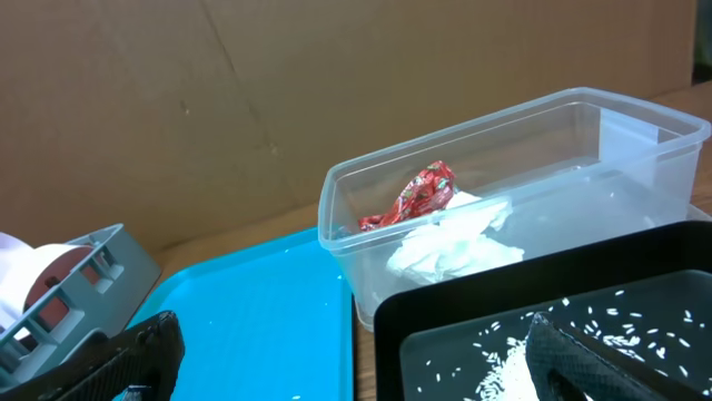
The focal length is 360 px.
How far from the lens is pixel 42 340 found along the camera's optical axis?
1.288ft

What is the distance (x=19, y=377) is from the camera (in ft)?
1.183

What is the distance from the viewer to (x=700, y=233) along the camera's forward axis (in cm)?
26.4

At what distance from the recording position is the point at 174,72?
1.782 ft

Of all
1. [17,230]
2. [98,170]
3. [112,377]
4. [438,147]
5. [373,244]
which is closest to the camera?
[112,377]

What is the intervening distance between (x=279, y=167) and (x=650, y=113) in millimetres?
487

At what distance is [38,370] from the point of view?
0.372 m

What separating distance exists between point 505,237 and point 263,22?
17.11 inches

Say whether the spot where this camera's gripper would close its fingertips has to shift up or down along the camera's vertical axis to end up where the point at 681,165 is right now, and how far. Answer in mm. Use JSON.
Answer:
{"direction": "up", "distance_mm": 61}

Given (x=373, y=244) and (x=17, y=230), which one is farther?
(x=17, y=230)

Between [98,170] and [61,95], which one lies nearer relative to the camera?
[61,95]

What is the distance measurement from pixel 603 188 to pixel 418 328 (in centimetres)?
18.8

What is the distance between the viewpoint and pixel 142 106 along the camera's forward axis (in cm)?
56.6

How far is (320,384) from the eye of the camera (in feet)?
0.991

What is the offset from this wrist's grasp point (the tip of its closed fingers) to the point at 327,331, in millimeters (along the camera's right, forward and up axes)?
(-25, 260, -96)

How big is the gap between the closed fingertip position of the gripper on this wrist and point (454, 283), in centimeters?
22.2

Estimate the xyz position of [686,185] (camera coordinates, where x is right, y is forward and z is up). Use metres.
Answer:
(0.267, 0.286, 0.011)

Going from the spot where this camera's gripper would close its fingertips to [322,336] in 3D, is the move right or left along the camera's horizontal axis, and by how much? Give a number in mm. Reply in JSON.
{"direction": "left", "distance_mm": 30}

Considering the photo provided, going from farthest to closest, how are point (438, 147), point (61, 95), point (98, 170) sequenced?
1. point (98, 170)
2. point (61, 95)
3. point (438, 147)

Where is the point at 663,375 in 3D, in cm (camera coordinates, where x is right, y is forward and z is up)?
(5.4, 6.2, -3.1)

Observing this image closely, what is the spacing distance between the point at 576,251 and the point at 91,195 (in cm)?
73.5

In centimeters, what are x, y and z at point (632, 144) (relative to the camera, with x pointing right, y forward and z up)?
(27.4, 35.1, 5.4)

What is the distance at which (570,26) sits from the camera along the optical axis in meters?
0.516

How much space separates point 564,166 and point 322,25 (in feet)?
1.243

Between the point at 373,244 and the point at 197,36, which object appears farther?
the point at 197,36

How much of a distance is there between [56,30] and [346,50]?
0.419m

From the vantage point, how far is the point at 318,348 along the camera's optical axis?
340mm
